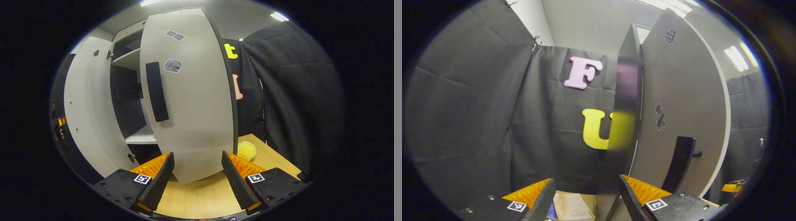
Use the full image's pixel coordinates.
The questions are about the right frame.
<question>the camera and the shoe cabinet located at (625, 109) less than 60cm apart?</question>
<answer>Yes</answer>
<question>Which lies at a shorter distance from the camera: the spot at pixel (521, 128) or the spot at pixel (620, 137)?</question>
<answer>The spot at pixel (620, 137)</answer>
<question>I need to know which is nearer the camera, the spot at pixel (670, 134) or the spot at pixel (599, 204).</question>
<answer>The spot at pixel (670, 134)</answer>
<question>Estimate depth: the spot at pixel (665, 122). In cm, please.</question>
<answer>23.9cm</answer>
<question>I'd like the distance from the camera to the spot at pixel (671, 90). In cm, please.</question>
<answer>23.4cm</answer>
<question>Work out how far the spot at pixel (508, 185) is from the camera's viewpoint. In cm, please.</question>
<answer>57.1cm</answer>
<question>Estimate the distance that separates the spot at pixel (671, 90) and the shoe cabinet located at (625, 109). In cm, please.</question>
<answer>24.9cm</answer>
